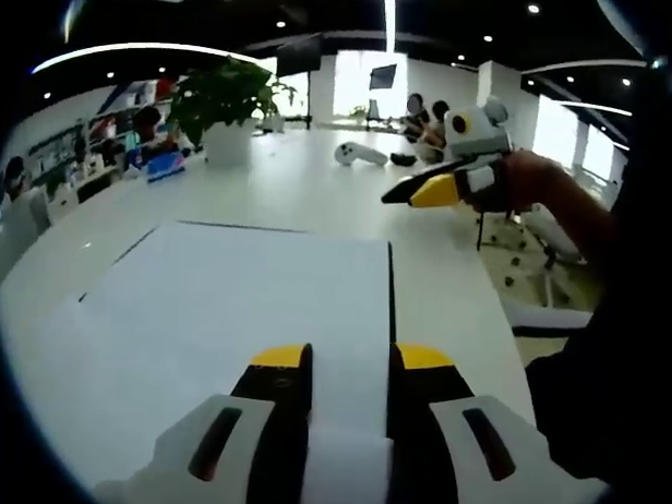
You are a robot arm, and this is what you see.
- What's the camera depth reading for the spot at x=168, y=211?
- 31.0cm
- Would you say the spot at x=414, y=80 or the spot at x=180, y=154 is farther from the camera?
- The spot at x=414, y=80
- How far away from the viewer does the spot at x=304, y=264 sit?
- 19.6cm
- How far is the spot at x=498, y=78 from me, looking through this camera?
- 268.0cm
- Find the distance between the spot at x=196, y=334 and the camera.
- 12.8cm
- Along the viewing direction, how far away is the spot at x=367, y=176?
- 45.5cm
